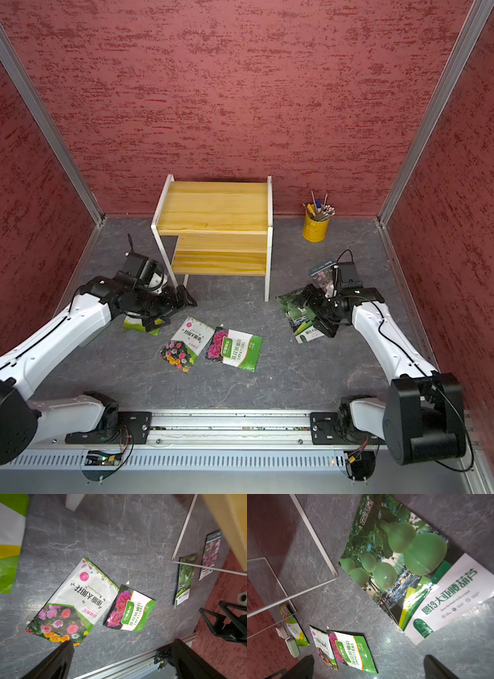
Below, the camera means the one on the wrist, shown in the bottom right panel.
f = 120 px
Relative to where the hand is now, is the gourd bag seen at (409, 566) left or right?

Right.

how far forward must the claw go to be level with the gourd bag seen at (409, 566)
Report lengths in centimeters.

8.2 centimeters.

